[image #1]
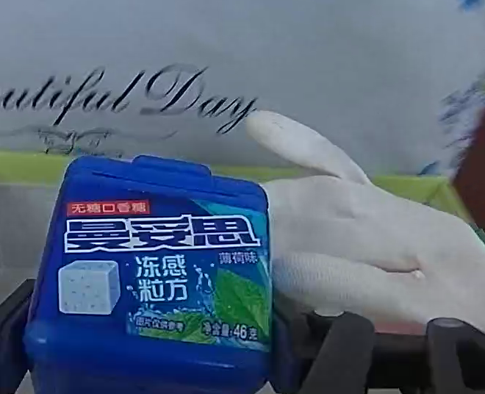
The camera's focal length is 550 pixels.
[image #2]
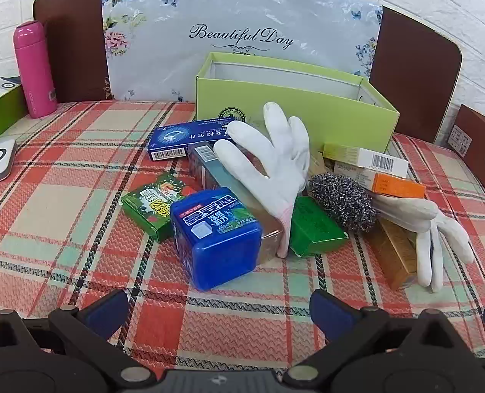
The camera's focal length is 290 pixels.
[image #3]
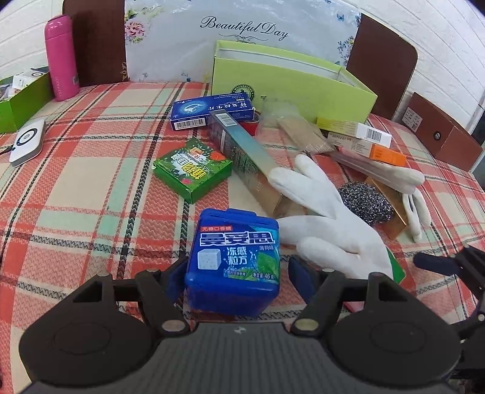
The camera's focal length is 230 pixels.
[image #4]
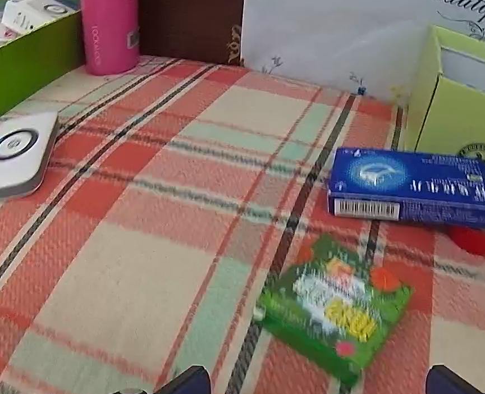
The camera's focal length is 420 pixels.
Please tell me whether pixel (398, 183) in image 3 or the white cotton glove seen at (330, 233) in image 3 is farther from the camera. pixel (398, 183) in image 3
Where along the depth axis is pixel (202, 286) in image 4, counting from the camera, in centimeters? approximately 22.0 centimetres
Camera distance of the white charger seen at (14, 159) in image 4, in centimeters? approximately 27.7 centimetres
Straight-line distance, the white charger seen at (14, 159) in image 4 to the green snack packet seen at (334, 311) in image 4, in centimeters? approximately 24.7 centimetres
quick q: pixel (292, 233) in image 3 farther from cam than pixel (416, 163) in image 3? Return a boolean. false
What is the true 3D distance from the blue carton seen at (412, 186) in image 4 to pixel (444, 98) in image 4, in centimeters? approximately 6.8 centimetres
